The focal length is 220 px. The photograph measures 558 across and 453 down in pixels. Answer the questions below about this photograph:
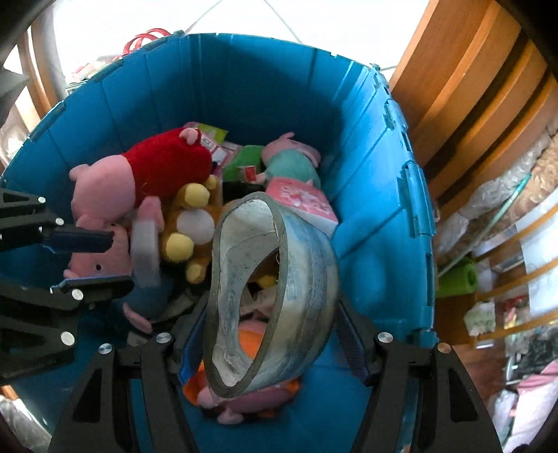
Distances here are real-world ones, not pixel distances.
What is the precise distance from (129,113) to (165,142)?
134 millimetres

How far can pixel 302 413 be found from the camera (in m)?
0.14

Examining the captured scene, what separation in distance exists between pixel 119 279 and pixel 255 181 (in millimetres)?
261

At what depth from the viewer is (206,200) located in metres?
0.23

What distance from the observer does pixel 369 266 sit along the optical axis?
143mm

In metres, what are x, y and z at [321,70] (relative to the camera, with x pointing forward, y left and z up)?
(0.291, -0.082, 0.295)

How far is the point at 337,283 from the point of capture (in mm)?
102

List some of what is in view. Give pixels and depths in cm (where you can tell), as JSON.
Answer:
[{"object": "blue bin", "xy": [379, 223], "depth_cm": 14.5}, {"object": "tape roll", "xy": [275, 296]}]

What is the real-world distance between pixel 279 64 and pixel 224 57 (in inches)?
4.36

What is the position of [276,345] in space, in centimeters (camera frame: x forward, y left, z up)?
(7.7, -0.1, -4.2)

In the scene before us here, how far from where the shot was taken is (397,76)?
0.33m

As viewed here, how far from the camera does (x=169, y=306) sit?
306mm

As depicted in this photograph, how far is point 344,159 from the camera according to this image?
10.48 inches

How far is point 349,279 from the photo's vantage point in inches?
6.51

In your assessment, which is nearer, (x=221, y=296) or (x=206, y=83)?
(x=221, y=296)

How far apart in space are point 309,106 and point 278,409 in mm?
478

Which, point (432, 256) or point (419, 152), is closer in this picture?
point (432, 256)

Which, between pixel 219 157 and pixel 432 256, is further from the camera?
pixel 219 157
